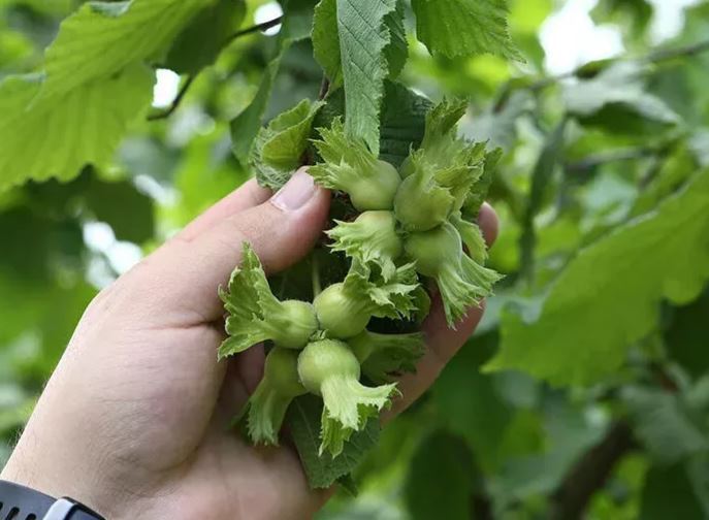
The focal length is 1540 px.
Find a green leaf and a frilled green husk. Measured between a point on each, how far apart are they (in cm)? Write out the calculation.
Green leaf: pixel (540, 194), depth ≈ 73.0 cm
Frilled green husk: pixel (439, 172), depth ≈ 51.1 cm
Difference across the image ≈ 6.0 cm
Depth difference = 73.0 - 51.1 = 21.9 cm
Straight-line distance = sqrt(difference across the image^2 + depth difference^2) = sqrt(6.0^2 + 21.9^2) = 22.7 cm
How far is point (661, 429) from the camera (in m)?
0.909
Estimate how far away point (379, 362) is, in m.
0.544
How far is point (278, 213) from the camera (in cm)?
55.2
